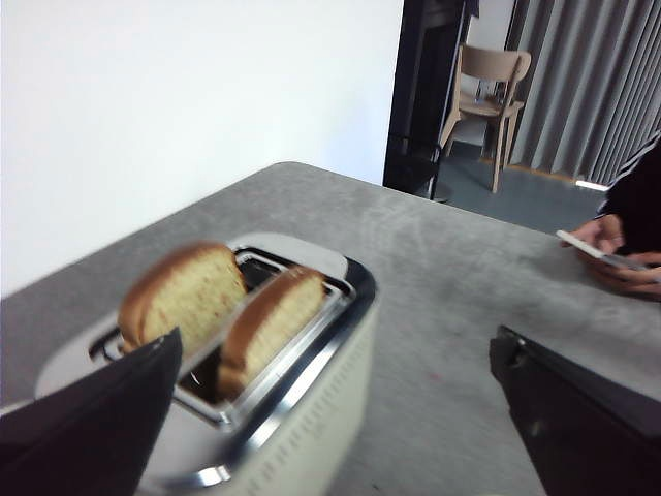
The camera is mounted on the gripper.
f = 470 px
> Compare the spot at (139, 369) with the spot at (271, 87): which one is closer to the camera?
the spot at (139, 369)
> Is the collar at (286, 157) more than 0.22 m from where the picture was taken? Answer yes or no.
No collar in view, so I can't say.
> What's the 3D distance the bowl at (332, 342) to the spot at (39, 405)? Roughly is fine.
I don't see the bowl anywhere in the frame.
> How much distance separates the camera from the spot at (318, 20)? Roughly is fine.
1.06 m
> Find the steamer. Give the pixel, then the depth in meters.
I don't see any steamer in this image.
